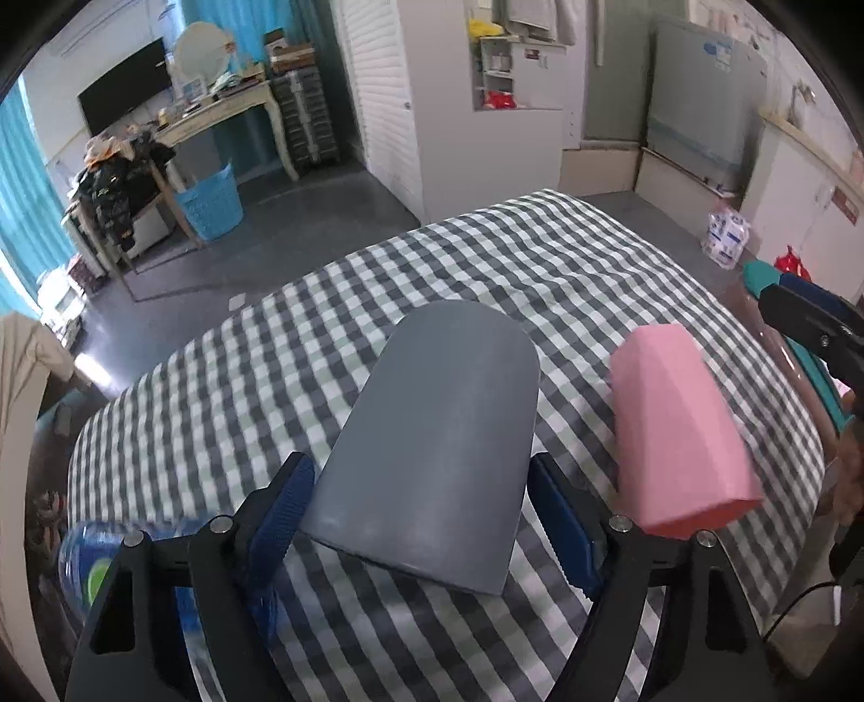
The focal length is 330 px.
Tell me the distance from the viewpoint to the pink faceted cup seen at column 681, row 427. A rough figure will do.
9 centimeters

The grey cup seen at column 438, row 443 less wide than 10 centimeters?
Yes

which one is more distant the grey cup seen at column 438, row 443 or the checked tablecloth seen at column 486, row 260
The checked tablecloth

